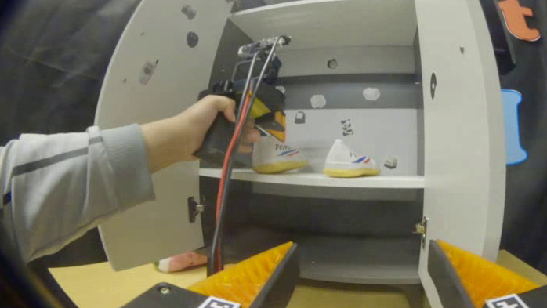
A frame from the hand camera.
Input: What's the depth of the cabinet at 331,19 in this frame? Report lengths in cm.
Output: Roughly 55.6 centimeters.
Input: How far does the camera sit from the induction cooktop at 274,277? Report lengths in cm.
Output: I'd need a view that shows the induction cooktop, and this one doesn't.
